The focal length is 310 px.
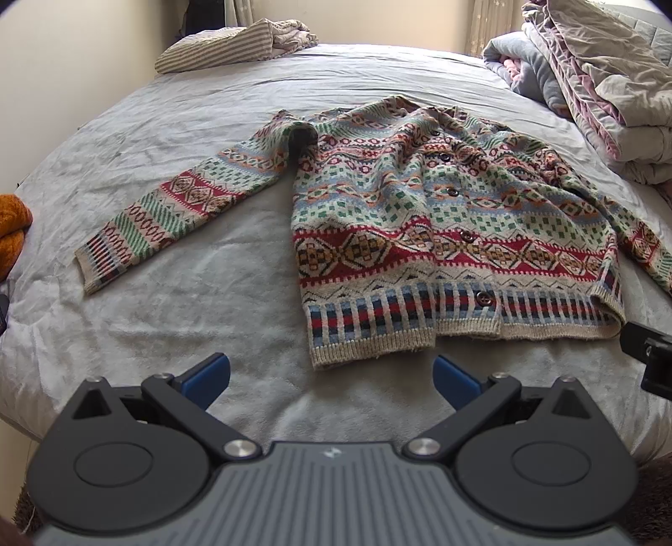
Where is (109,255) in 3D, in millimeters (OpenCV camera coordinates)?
(-249, -29, 285)

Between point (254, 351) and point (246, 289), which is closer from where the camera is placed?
point (254, 351)

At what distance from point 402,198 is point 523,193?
16.3 centimetres

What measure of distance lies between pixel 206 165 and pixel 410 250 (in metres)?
0.31

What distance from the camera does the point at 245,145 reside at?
433 millimetres

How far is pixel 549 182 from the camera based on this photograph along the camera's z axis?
0.36m

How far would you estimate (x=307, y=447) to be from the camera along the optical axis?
6.1 centimetres

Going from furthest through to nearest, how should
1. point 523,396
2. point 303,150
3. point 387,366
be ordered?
point 303,150, point 387,366, point 523,396

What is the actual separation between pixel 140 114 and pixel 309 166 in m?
0.65

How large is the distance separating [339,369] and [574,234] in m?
0.31

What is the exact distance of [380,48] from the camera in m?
1.08

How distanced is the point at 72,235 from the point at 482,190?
0.55m

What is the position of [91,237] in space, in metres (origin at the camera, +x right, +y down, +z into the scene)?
(-0.319, -0.059, 0.321)

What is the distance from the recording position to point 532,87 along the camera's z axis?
27.14 inches

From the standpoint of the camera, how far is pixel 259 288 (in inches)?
10.25

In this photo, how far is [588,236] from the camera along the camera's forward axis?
0.29 metres

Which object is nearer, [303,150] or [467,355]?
[467,355]

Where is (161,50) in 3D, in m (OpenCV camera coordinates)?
(-1.249, -1.695, 1.552)

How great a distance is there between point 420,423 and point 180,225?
0.29 metres

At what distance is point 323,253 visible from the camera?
0.25 m

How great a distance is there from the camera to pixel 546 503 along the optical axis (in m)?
0.04

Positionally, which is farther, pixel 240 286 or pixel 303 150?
pixel 303 150

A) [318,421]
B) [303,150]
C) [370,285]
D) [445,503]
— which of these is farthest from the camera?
[303,150]
